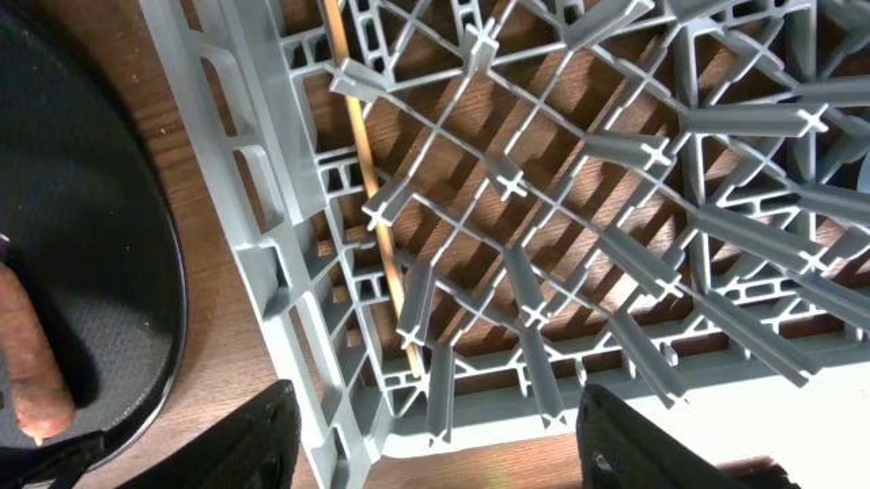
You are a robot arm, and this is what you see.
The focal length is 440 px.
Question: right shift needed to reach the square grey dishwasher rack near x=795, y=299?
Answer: Yes

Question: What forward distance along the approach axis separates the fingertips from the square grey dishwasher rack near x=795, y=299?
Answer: 14.3cm

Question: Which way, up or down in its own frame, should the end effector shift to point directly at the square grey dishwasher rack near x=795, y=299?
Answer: Down

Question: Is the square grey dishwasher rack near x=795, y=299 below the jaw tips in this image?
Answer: No

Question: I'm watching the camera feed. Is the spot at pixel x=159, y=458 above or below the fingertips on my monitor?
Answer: Below

